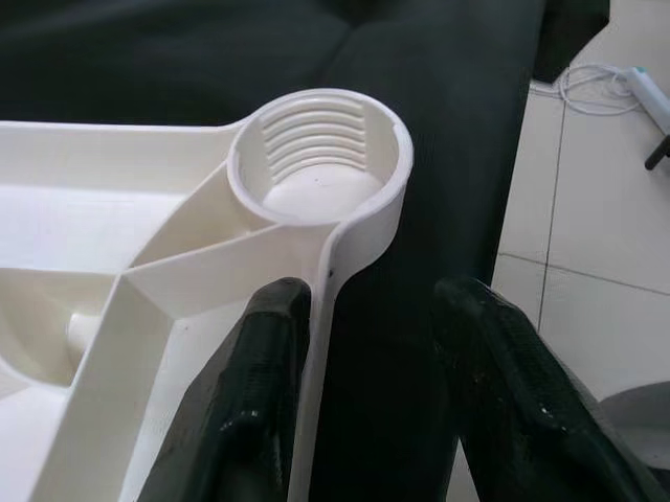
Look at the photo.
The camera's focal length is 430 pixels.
- Next: depth of the empty threaded corner socket at <319, 157> minus depth of the point at <97, 343>. (in inches)
- approximately 2.0 inches
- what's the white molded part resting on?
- The white molded part is on a black covered surface.
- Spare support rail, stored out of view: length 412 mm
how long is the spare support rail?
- 412 mm
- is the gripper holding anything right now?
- No, the jaws are open
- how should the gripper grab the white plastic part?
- Pinch a thin wall gently
